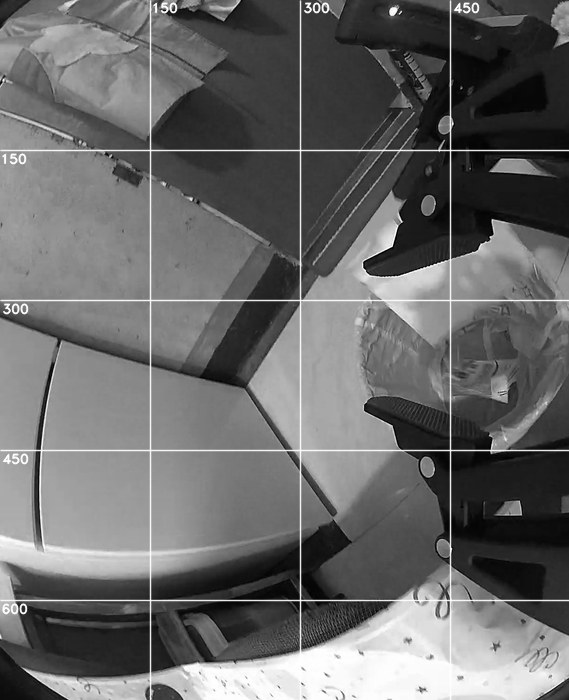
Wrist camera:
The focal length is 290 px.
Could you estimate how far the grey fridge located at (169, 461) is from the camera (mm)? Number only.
483
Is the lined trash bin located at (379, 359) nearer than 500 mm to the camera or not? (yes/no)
Yes.
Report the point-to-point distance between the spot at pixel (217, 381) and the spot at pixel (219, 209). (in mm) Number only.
568
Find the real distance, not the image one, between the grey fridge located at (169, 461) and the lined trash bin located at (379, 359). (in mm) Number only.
414
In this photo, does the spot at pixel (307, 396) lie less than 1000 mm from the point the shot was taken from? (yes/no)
Yes.
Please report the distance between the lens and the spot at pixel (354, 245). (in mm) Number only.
791
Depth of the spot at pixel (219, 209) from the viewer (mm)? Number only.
621
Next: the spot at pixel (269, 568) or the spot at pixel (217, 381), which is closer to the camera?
spot at pixel (269, 568)
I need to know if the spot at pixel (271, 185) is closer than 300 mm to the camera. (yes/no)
No.
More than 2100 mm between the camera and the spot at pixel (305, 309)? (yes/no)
No.
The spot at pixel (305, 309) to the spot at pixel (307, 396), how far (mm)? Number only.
267
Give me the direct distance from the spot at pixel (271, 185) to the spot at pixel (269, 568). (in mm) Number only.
1020
